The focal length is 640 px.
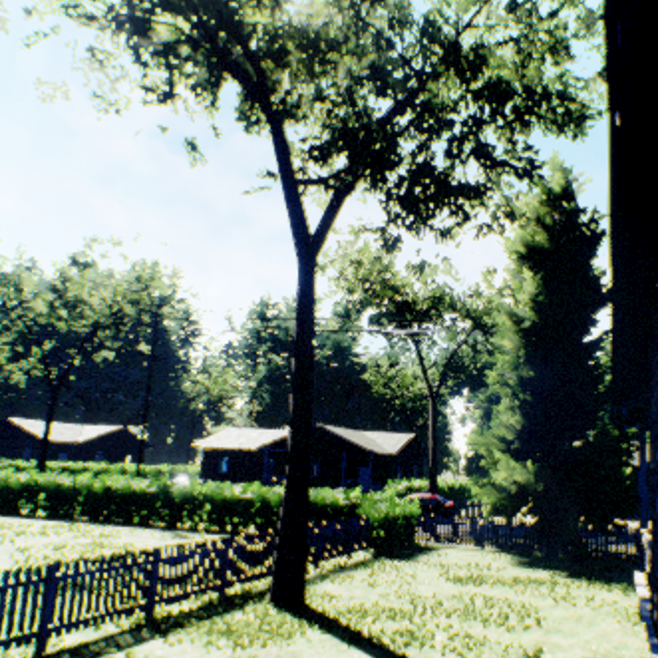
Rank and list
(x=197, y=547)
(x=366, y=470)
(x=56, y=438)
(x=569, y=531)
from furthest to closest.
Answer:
1. (x=56, y=438)
2. (x=366, y=470)
3. (x=569, y=531)
4. (x=197, y=547)

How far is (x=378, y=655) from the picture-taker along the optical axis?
1059 cm

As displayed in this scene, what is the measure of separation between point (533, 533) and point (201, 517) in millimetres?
15268

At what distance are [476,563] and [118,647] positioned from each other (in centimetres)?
1316

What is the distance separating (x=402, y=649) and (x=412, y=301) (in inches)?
1479

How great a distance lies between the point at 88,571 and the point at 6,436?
7035 cm

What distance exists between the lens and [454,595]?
15.5 meters

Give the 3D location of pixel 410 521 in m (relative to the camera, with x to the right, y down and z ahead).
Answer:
(3.51, 8.10, 25.91)

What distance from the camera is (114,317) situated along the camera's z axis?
66.7 m

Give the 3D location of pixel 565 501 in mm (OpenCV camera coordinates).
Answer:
(9260, 6765, 23269)

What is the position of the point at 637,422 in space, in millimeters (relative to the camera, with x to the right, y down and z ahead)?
(7144, 2168, 13661)

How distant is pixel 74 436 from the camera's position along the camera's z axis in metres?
77.0

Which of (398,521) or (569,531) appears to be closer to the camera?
(569,531)

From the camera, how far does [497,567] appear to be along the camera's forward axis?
19.9 meters

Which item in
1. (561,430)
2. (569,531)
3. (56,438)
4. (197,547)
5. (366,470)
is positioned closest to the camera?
(197,547)

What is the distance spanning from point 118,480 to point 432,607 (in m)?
22.2

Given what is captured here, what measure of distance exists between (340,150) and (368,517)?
46.0ft

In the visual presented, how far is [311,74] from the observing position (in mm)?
19948

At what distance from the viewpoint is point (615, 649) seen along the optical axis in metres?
10.9

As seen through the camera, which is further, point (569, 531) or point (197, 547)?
point (569, 531)

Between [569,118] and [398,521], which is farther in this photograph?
[398,521]

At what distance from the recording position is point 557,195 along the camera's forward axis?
85.7 feet

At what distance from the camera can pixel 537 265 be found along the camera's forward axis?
82.1ft
